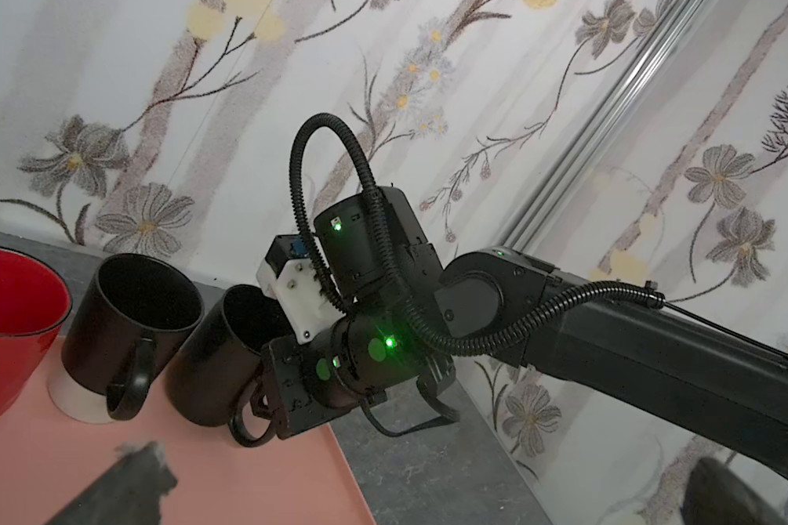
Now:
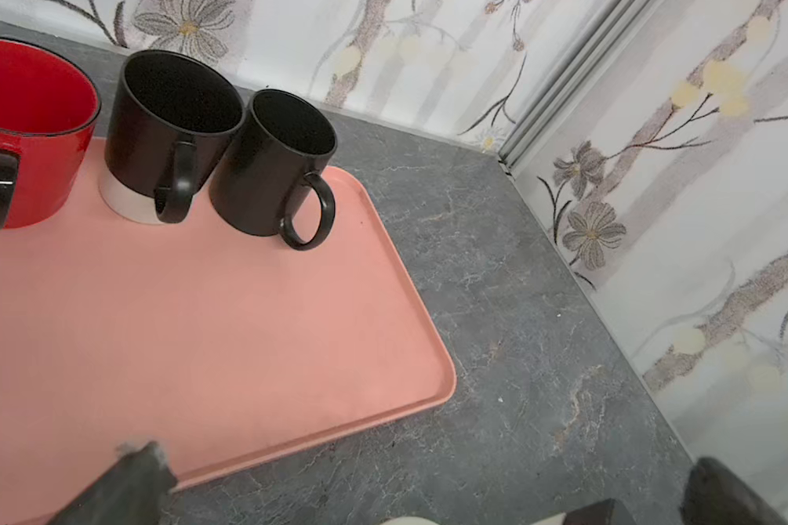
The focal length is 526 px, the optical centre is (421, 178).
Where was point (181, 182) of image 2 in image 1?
[139, 378]
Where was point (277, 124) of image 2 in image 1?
[240, 320]
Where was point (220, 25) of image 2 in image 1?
[177, 224]
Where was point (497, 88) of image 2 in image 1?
hidden
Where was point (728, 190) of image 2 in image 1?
hidden
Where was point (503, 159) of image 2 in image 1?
hidden
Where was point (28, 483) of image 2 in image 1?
out of view
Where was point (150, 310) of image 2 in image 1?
hidden
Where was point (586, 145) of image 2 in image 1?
hidden
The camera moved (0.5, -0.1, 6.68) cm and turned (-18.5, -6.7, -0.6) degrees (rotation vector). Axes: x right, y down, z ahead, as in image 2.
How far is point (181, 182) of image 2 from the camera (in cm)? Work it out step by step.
Same point in image 1: (139, 378)
Lens distortion: small, but non-square pixels can throw off triangulation
Depth by eye ≈ 35.1 cm
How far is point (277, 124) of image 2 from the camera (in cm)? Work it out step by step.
Same point in image 1: (240, 320)
Lens distortion: small, but non-square pixels can throw off triangulation
Depth by eye ≈ 47.7 cm
